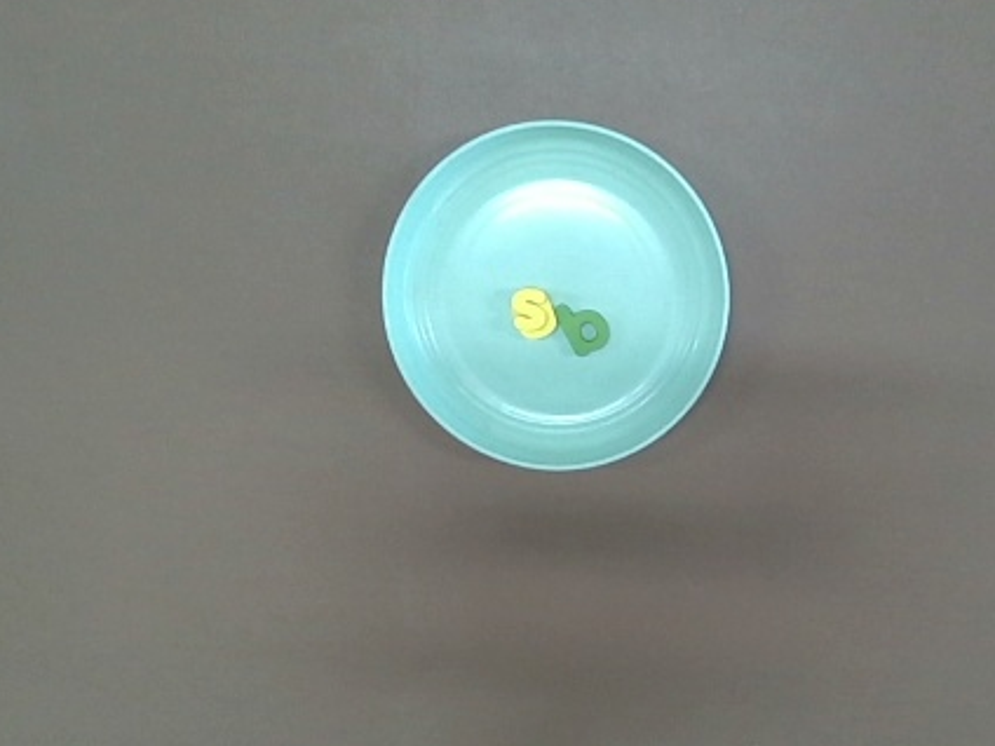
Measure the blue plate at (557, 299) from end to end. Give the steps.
True size ≈ 19.8 cm
Edges: (556, 123), (556, 468)
Size in pixels = 468 − 123 = 345 px
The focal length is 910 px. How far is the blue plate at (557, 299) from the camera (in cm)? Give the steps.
Depth = focal length × true size / size in pixels = 910 × 19.8 / 345 = 52.2 cm
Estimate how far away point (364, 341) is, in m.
0.552
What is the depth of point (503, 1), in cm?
49.9
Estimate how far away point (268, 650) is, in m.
0.609
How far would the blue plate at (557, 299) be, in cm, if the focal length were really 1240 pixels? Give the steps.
Depth = focal length × true size / size in pixels = 1240 × 19.8 / 345 = 71.2 cm
